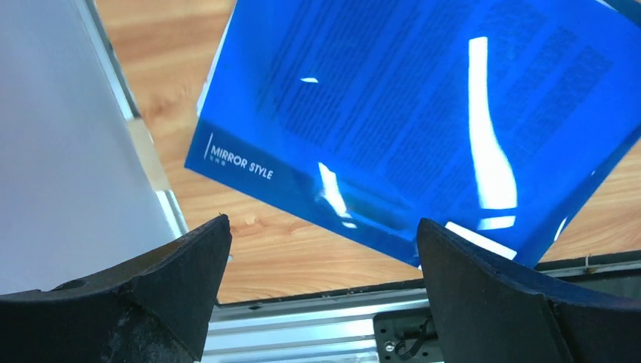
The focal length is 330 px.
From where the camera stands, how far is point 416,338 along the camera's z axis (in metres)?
0.347

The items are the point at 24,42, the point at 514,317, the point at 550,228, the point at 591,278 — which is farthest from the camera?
the point at 591,278

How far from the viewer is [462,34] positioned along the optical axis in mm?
229

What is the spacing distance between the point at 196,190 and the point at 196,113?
2.79 inches

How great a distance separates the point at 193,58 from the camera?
0.812 feet

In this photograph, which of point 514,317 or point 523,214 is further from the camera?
point 523,214

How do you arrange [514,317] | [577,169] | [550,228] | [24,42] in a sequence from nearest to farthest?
[514,317] → [24,42] → [577,169] → [550,228]

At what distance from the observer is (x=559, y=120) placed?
248 mm

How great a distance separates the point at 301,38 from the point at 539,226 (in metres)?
0.253

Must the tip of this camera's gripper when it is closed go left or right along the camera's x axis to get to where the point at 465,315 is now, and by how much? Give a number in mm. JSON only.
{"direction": "right", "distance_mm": 43}

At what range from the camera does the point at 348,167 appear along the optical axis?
27.1 cm

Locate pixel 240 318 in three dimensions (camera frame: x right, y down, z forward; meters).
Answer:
(-0.093, 0.145, 0.353)

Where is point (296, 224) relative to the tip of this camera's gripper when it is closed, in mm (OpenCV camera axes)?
(-26, 19, 153)

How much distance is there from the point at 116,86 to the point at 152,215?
5.10 inches

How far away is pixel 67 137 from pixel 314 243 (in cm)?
22.0

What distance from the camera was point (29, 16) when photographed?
23.5 cm

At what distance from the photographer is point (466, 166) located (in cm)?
26.5

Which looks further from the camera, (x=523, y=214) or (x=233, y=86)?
(x=523, y=214)

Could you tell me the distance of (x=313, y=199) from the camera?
282 millimetres

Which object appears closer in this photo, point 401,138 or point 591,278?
point 401,138

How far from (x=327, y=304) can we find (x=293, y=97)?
0.212 metres

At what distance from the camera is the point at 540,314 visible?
65mm

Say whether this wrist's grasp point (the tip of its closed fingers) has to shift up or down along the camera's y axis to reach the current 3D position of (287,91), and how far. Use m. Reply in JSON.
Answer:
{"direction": "up", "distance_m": 0.089}

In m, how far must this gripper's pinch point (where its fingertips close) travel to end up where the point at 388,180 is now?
0.137

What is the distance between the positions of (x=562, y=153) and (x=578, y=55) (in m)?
0.073

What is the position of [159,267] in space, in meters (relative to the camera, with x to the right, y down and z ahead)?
(-0.044, 0.022, 0.086)

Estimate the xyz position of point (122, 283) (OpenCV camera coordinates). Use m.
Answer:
(-0.046, 0.022, 0.073)
